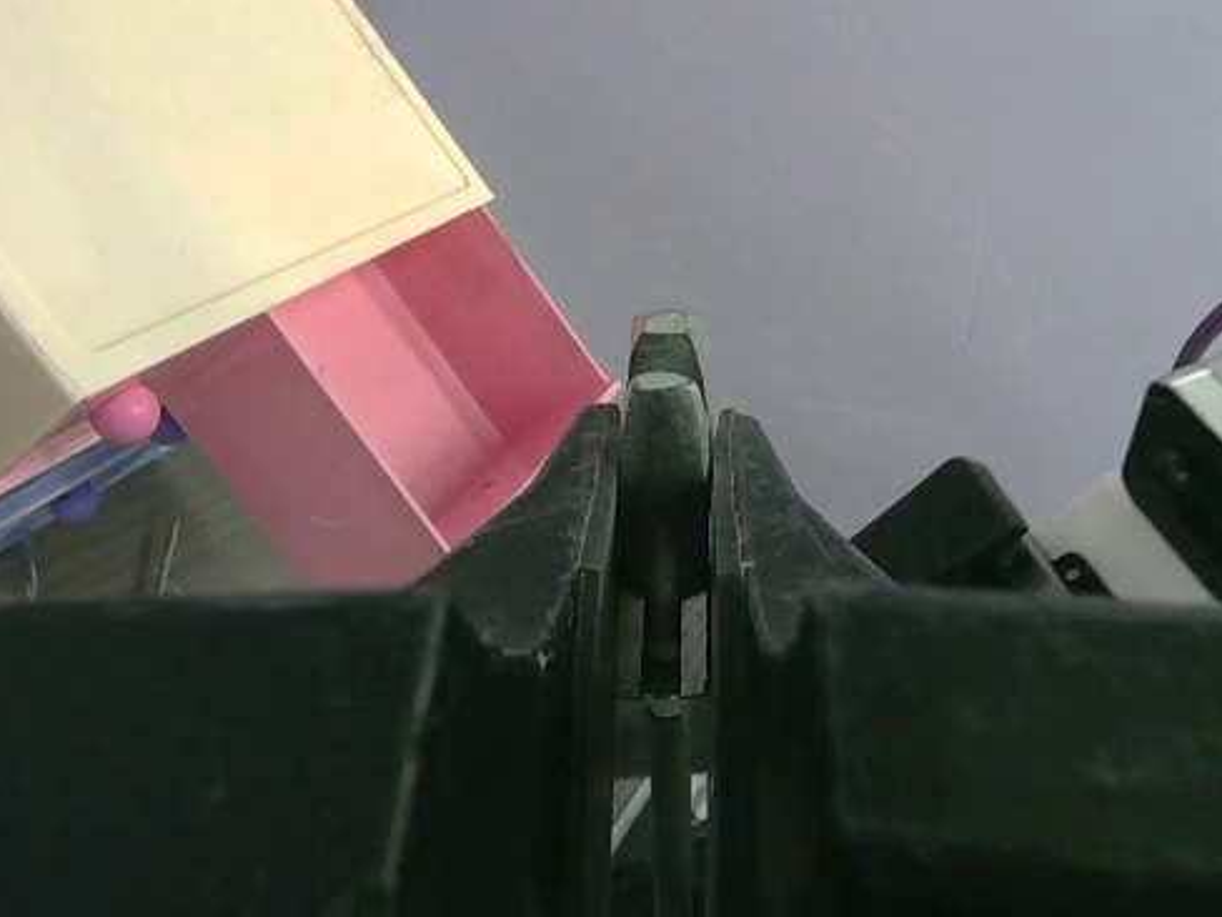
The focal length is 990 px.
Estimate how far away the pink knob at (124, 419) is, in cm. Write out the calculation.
Actual size ≈ 1.9 cm
Opposite edges: (106, 438), (152, 392)
Apparent size = √((152 - 106)² + (438 - 392)²) = 65 px
Depth = focal length × actual size / apparent size = 990 × 1.9 / 65 = 28.9 cm
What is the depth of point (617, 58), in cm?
82.1
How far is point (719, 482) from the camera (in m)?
0.113
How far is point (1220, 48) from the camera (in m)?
0.659
